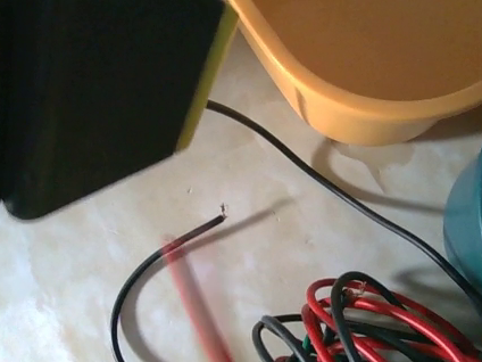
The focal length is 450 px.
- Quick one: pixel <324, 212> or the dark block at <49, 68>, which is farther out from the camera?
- Pixel <324, 212> is further.
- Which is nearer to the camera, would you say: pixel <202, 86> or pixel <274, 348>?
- Should be pixel <202, 86>.
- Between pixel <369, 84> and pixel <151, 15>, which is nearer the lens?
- Looks like pixel <151, 15>.
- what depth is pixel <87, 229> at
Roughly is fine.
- Maybe 20cm.
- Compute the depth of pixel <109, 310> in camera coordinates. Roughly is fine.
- Depth: 19cm.
